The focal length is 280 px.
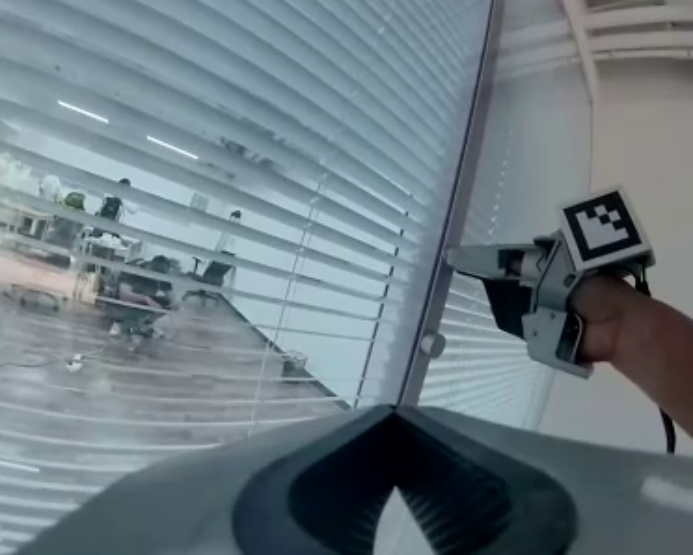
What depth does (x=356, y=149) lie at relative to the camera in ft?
0.819

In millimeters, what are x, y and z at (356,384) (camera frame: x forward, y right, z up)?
(298, 9, -117)

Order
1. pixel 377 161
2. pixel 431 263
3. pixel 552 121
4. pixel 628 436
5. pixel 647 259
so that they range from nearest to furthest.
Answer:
pixel 647 259, pixel 377 161, pixel 431 263, pixel 552 121, pixel 628 436

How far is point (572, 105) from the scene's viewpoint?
2.378 ft

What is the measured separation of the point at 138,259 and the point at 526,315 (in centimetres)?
30.8

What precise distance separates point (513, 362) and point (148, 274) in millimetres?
720

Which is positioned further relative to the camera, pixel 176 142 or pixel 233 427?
pixel 233 427

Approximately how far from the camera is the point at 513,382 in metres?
0.635

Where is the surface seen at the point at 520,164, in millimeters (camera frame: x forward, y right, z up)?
(476, 348, 230)

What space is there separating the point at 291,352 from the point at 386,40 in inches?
12.99

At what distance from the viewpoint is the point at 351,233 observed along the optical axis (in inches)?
10.37

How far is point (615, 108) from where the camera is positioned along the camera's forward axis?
100.4cm

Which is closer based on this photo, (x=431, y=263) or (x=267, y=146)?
(x=267, y=146)

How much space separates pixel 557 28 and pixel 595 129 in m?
0.785

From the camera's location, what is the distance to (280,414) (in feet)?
0.816

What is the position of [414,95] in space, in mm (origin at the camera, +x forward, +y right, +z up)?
(276, 72, 207)

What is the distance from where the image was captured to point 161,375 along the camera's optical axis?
0.185 m

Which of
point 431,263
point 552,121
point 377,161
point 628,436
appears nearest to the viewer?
point 377,161

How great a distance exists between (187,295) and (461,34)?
0.469 meters

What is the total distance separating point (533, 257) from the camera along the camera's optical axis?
221mm

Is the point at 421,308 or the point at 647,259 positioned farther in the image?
the point at 421,308

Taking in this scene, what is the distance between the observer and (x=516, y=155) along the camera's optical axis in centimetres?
46.0
